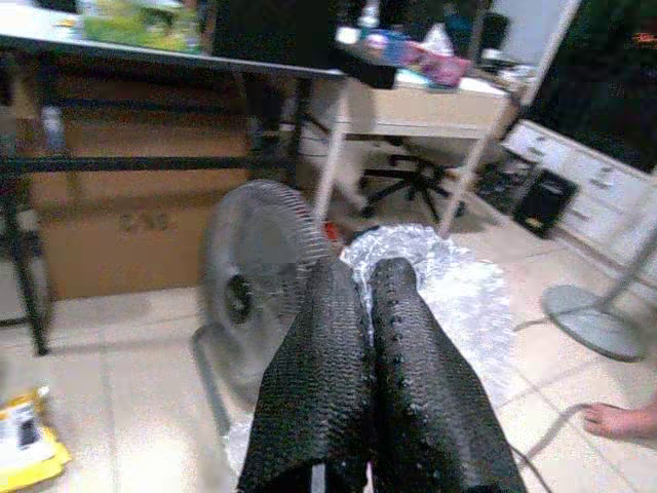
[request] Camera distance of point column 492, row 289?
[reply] 11.5 cm
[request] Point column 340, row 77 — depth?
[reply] 90.7 cm
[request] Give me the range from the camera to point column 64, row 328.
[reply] 102.1 cm
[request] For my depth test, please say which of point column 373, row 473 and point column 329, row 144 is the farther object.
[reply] point column 329, row 144
